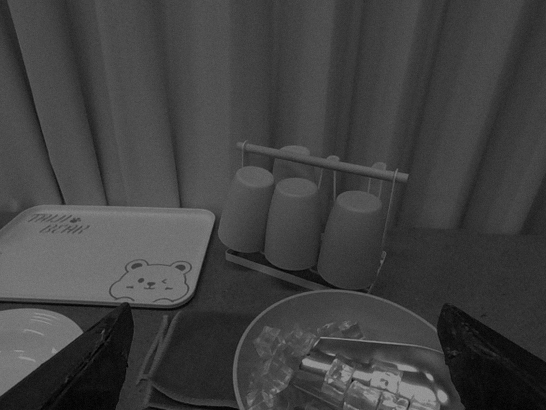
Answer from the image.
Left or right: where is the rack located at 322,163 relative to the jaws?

right

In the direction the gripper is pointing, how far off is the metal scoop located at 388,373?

13.4 cm

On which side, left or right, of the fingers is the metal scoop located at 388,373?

right

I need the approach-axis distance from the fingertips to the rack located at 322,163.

42.4 cm

